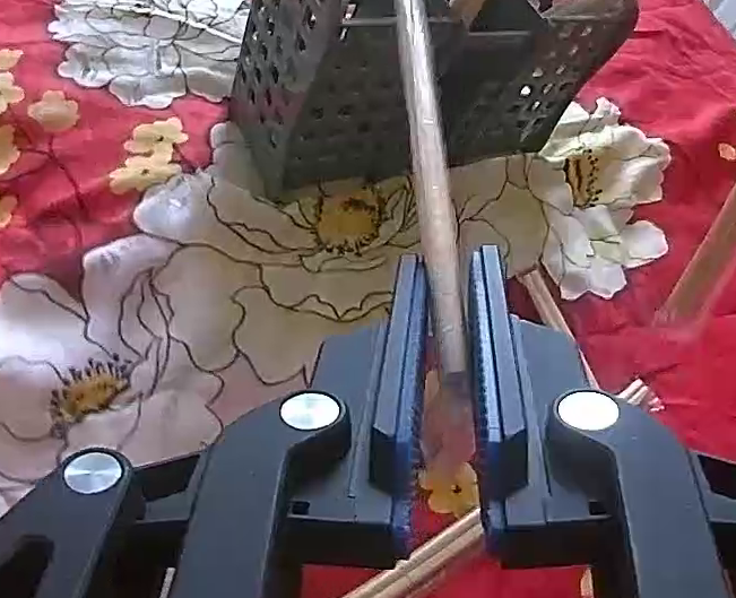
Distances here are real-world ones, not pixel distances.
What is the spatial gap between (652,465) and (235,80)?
303 mm

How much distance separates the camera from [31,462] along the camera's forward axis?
0.724 feet

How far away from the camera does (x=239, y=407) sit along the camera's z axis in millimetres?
259

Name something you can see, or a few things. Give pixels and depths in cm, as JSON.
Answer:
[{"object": "black perforated caddy", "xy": [328, 96], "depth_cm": 26.7}]

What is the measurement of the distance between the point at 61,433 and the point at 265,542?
19.1cm

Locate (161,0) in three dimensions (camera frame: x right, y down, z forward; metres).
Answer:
(-0.116, -0.155, 0.341)

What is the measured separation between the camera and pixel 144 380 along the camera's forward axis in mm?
250

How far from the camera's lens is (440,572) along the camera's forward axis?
248 millimetres

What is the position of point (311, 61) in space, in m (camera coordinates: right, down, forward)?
(-0.022, -0.089, 0.252)

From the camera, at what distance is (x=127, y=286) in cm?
26.1

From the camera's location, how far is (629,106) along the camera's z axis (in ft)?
1.450

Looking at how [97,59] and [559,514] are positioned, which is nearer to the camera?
[559,514]

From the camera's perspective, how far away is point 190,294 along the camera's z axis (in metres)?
0.274

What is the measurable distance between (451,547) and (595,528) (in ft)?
0.636

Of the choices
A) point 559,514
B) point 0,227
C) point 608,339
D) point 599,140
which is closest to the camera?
point 559,514

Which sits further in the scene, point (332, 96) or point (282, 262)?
point (282, 262)

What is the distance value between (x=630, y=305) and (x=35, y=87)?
1.042 feet

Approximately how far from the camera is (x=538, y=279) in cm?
33.9
